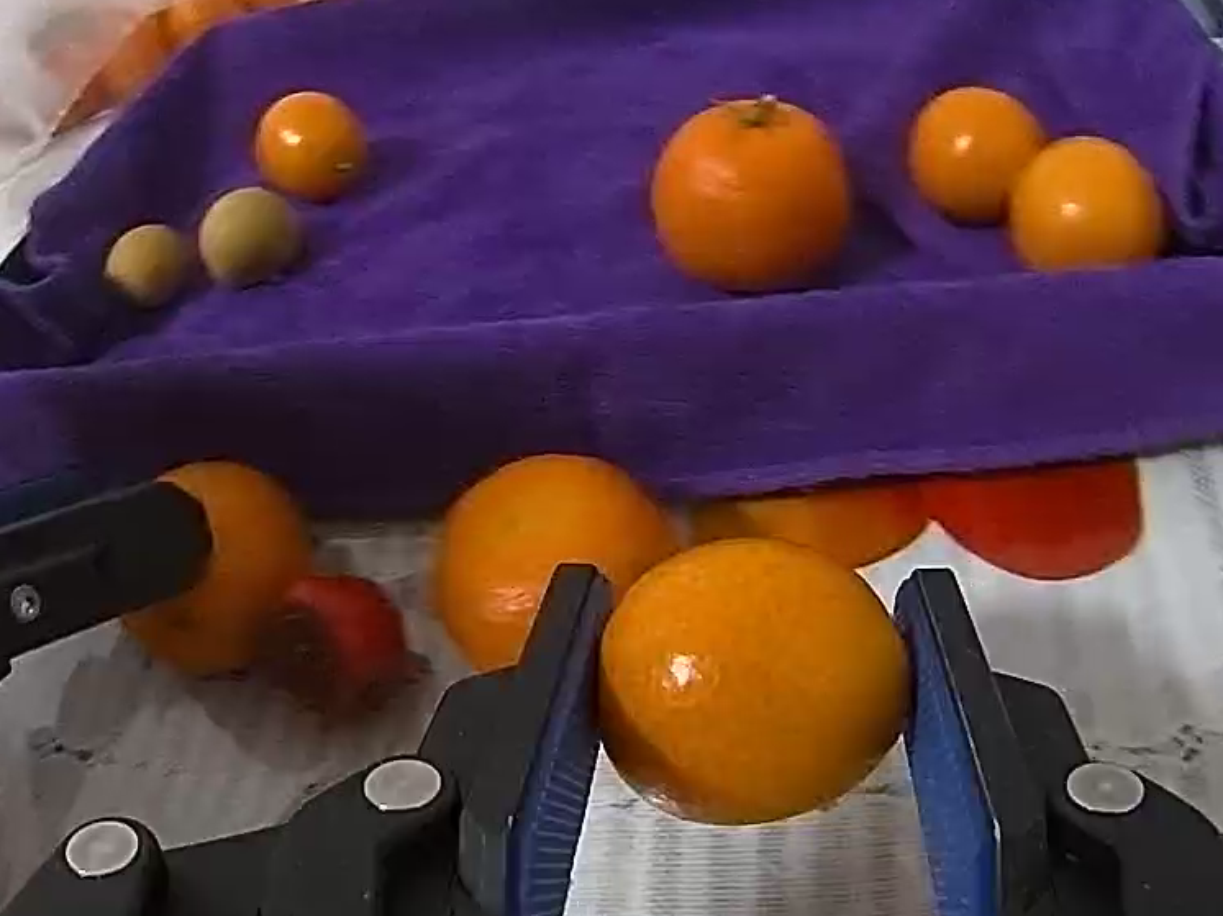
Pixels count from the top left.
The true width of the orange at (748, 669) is 32 mm.
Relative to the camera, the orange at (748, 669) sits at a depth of 94 mm.
